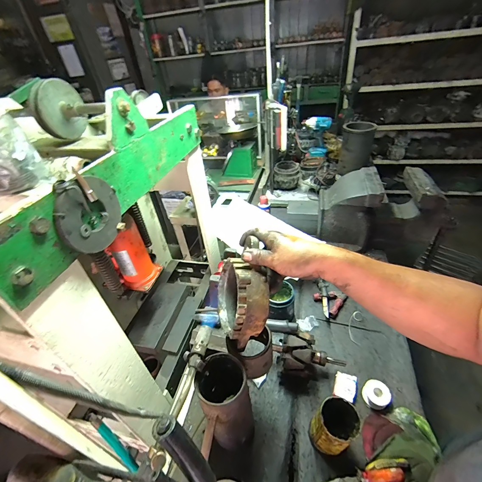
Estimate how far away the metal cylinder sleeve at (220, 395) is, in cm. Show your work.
Edges: (211, 354), (241, 445)
Physical span ≈ 18.5 cm
Apparent span = √((241 − 211)² + (445 − 354)²) = 96 px
Focal length ≈ 260 px
Distance from the camera = focal length × physical span / apparent span = 260 × 18.5 / 96 = 50.1 cm
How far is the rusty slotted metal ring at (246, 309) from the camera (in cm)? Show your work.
Edges: (240, 258), (240, 348)
Physical span ≈ 16.8 cm
Apparent span = 348 − 258 = 90 px
Distance from the camera = focal length × physical span / apparent span = 260 × 16.8 / 90 = 48.5 cm
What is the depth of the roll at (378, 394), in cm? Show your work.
Edges: (376, 379), (376, 410)
Physical span ≈ 7.1 cm
Apparent span = 410 − 379 = 31 px
Distance from the camera = focal length × physical span / apparent span = 260 × 7.1 / 31 = 59.5 cm
